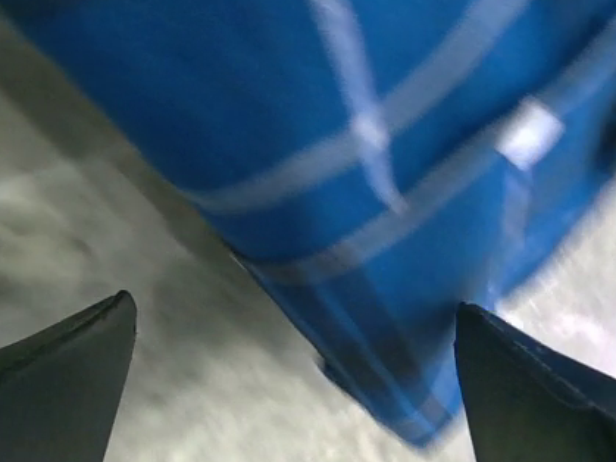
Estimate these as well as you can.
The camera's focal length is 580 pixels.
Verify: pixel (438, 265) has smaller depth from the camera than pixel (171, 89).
No.
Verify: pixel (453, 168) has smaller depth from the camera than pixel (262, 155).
No.
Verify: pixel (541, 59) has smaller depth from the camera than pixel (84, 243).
Yes.
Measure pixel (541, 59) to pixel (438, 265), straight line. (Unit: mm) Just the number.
48
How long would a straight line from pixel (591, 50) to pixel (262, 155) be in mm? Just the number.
80
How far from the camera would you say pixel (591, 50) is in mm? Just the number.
123
